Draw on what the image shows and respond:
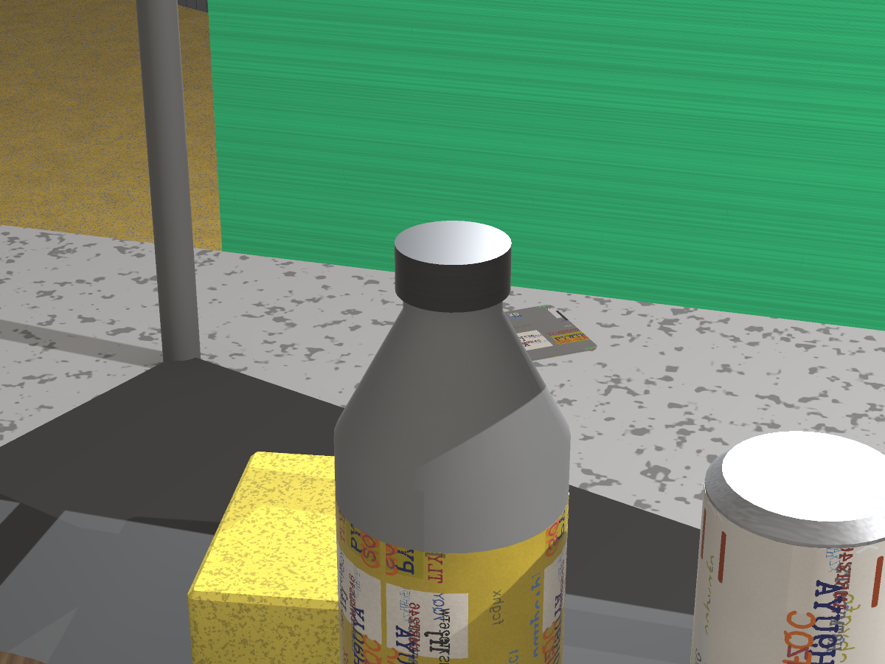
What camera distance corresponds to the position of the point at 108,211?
322.5cm

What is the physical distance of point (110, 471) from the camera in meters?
0.697

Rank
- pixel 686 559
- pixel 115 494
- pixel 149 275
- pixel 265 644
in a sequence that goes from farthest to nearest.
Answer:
1. pixel 149 275
2. pixel 115 494
3. pixel 686 559
4. pixel 265 644

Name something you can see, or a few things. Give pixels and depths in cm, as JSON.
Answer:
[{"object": "bottle", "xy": [451, 472], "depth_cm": 43.4}]

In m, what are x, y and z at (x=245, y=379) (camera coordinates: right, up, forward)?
(-0.088, -0.021, 0.772)

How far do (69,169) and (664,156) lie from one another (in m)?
2.449

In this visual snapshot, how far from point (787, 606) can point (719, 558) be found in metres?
0.021

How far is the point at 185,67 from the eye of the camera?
13.381 ft

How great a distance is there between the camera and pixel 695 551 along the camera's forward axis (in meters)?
0.643

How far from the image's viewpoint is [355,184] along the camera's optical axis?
48.91 inches

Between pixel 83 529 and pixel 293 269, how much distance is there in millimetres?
274

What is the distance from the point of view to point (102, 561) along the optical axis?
63.7 cm

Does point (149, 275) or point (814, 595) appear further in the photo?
point (149, 275)

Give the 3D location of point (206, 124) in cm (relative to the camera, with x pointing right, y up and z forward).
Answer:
(-50.9, 44.7, 369.3)

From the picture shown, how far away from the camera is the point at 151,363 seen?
801 millimetres

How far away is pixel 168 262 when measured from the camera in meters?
0.768

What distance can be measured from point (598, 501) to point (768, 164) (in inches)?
20.76

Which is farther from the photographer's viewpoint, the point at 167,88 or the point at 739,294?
the point at 739,294
